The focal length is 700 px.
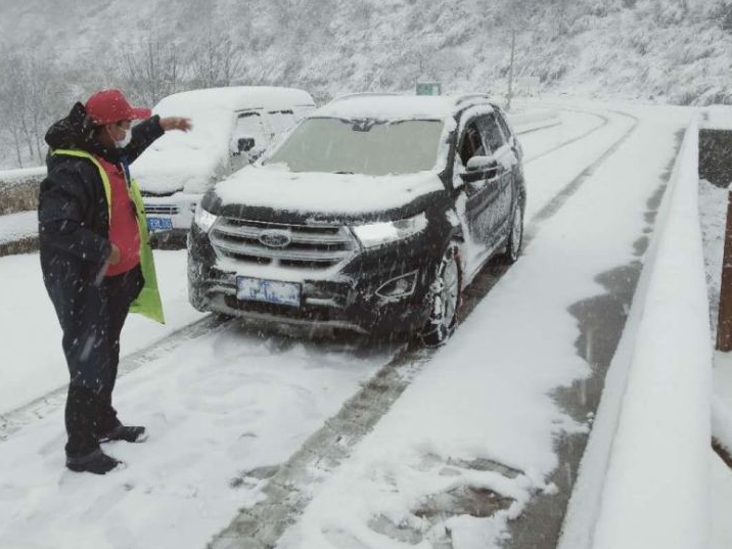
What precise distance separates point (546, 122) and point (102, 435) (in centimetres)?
2778

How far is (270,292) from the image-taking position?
485 cm

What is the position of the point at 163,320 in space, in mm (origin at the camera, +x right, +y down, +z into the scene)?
(-1099, 248, 3749)

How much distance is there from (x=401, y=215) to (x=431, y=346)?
1.11m

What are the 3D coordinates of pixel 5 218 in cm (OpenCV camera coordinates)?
(-444, -69, 839)

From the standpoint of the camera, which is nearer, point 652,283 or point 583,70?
point 652,283

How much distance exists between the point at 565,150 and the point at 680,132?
335 inches

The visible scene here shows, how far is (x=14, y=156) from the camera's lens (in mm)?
62678

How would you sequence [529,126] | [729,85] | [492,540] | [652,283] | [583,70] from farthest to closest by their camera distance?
1. [583,70]
2. [729,85]
3. [529,126]
4. [652,283]
5. [492,540]

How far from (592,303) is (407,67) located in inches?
2734

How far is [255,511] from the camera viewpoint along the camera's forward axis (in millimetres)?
3283

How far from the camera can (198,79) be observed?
112 feet

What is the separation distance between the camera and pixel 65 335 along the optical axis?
337 cm

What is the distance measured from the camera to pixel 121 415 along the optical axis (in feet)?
13.8

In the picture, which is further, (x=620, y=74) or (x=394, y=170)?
(x=620, y=74)

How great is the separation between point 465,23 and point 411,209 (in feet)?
248

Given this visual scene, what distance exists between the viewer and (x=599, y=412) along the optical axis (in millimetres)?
4366

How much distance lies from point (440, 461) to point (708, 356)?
4.92ft

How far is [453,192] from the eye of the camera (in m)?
5.58

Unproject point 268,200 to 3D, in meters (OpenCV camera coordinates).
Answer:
(-0.71, -0.53, 5.01)

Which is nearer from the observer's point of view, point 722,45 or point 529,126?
point 529,126

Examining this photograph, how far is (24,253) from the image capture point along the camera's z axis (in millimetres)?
8500

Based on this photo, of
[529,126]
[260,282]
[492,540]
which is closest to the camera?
[492,540]
